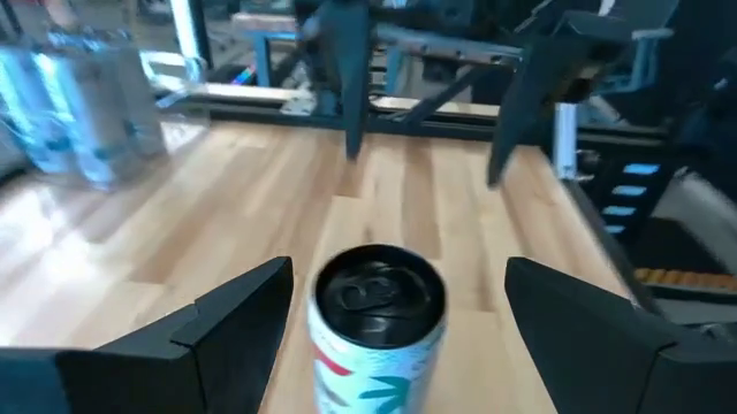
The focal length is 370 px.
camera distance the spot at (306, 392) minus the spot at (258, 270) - 17.8 centimeters
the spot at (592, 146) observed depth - 61.9 centimeters
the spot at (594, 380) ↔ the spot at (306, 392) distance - 24.0 centimeters
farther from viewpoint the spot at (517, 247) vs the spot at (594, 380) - the spot at (517, 247)
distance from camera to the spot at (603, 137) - 62.9 centimeters
